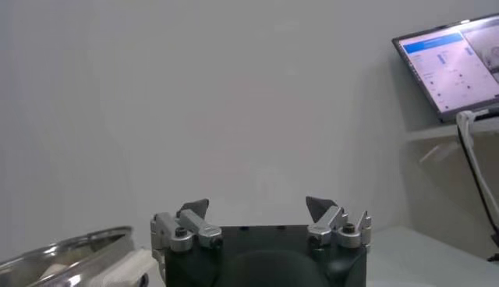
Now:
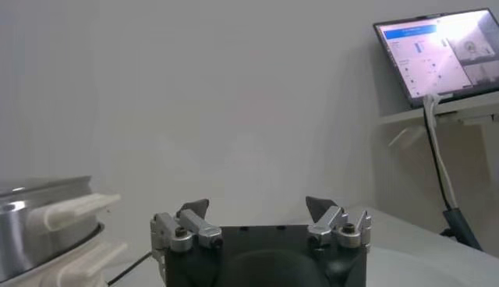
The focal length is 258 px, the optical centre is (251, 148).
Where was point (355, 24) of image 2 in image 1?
[372, 40]
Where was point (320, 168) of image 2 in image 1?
[349, 188]
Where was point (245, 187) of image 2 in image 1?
[275, 214]
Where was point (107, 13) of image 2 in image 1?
[131, 55]
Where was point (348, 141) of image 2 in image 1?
[376, 159]
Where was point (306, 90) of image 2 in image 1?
[328, 111]
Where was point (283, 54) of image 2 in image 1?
[302, 77]
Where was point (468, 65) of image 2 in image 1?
[497, 72]
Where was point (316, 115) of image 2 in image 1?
[341, 136]
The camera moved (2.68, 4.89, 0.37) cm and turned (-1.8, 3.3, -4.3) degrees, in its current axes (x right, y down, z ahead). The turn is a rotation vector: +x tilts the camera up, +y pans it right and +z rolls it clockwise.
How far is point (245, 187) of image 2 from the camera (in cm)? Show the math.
Match in image 1: (275, 214)
Lens distortion: small
With the camera's turn undone = (275, 214) rotated by (1.8, -3.3, 4.3) degrees = (255, 206)
Parallax in y = 206 - 187 = 19 px
Pixels from centre = 206 - 148 = 58 px
Depth = (focal length * move down - pixels from centre * move ahead) / parallax = (258 * 4.89 - 58 * 0.37) / 19 = (1261.62 - 21.46) / 19 = 1240.16 / 19 = 65.3 cm
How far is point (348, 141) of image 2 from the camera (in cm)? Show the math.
Match in image 1: (376, 159)
Lens distortion: small
With the camera's turn undone = (376, 159) rotated by (1.8, -3.3, 4.3) degrees = (357, 159)
Parallax in y = 159 - 141 = 18 px
Pixels from centre = 159 - 148 = 11 px
Depth = (focal length * move down - pixels from centre * move ahead) / parallax = (258 * 4.89 - 11 * 0.37) / 18 = (1261.62 - 4.07) / 18 = 1257.55 / 18 = 69.9 cm
